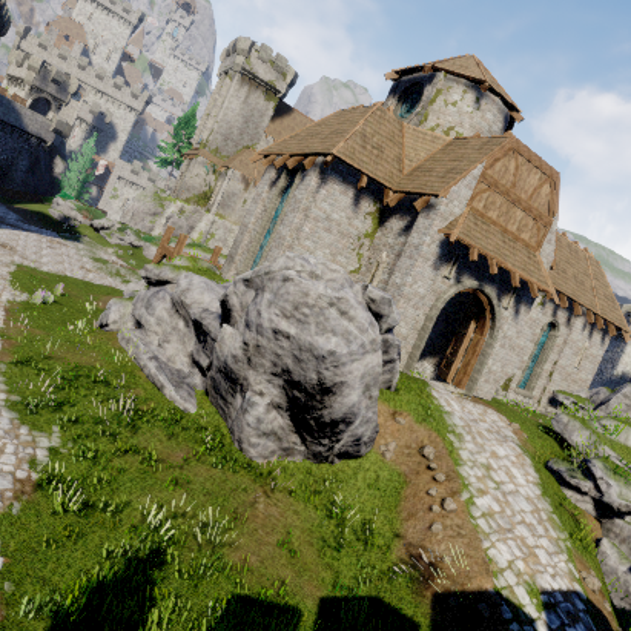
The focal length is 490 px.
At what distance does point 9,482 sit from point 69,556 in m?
2.04

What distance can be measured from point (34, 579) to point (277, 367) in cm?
644

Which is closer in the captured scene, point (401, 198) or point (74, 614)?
point (74, 614)

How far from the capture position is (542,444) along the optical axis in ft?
56.3

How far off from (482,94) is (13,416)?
20.2 metres

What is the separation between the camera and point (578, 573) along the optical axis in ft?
38.7

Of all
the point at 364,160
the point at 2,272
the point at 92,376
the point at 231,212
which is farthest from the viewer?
the point at 231,212

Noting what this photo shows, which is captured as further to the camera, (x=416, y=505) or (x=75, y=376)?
(x=75, y=376)

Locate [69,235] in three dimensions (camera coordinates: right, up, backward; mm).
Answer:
(-21948, 7277, -42622)

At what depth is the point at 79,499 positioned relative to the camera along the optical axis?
10032 mm

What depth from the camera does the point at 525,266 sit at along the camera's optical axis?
1839 cm

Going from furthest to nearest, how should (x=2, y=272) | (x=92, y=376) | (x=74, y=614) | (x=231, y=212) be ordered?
1. (x=231, y=212)
2. (x=2, y=272)
3. (x=92, y=376)
4. (x=74, y=614)

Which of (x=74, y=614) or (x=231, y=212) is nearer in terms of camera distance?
(x=74, y=614)

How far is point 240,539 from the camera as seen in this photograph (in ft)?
35.3

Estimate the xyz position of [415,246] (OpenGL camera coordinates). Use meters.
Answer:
(3.40, 2.44, -16.78)

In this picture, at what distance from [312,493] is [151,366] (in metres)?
6.71

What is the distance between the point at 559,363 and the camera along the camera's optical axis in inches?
1055

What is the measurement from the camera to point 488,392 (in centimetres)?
2007

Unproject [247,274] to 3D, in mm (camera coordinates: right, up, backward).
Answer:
(-1938, 1243, -13887)

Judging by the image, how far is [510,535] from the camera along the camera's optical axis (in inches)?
462

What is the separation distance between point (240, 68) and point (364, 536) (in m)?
54.6

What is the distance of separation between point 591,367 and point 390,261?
57.3 ft

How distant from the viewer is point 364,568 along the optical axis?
11.2 meters
